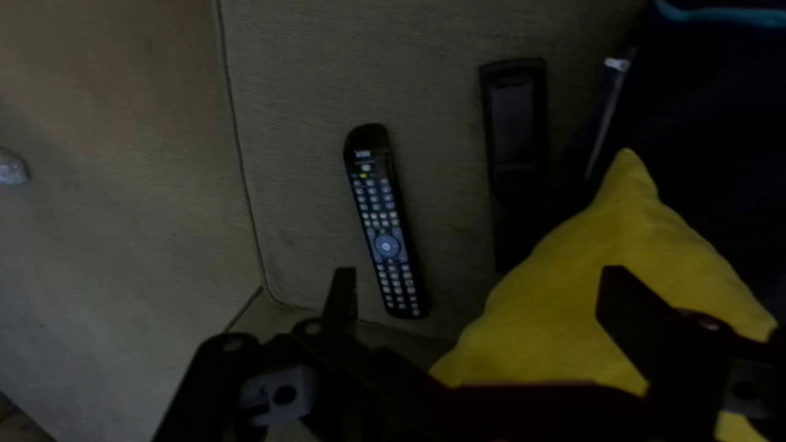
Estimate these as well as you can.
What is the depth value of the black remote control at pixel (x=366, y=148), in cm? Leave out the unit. 41.7
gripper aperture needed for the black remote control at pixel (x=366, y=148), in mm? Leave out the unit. 45
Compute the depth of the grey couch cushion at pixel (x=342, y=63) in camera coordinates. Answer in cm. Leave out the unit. 41.5
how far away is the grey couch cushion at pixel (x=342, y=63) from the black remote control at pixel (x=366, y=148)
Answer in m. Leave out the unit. 0.081
